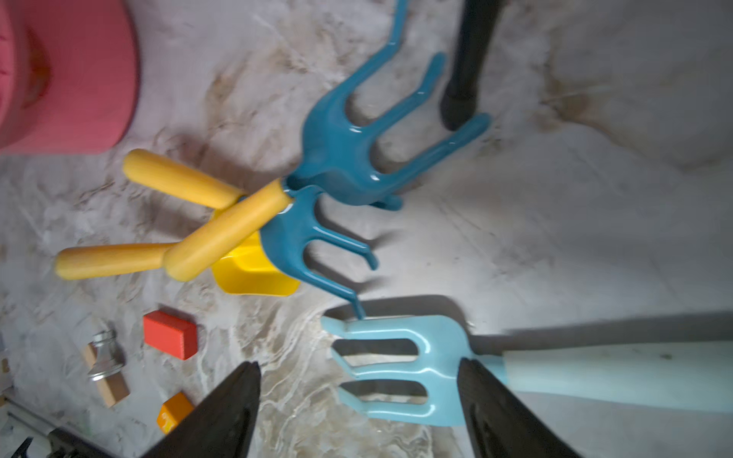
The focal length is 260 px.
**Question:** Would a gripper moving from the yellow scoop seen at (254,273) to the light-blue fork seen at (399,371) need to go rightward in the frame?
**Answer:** Yes

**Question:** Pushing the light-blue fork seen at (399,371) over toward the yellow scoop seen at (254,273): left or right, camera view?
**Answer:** Left

